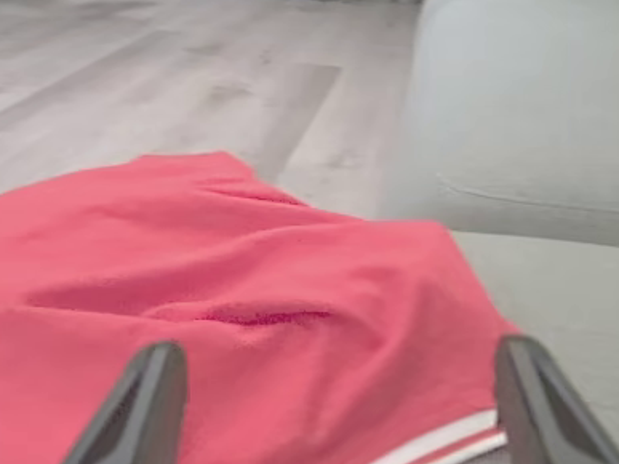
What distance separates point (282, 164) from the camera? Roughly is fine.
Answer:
167 cm
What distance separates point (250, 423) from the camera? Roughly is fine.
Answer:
28 cm
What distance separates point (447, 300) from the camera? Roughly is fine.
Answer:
31 cm
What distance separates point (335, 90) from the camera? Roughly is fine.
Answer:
226 cm
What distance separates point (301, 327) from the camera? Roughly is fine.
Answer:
30 cm
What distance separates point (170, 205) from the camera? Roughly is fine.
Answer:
36 cm
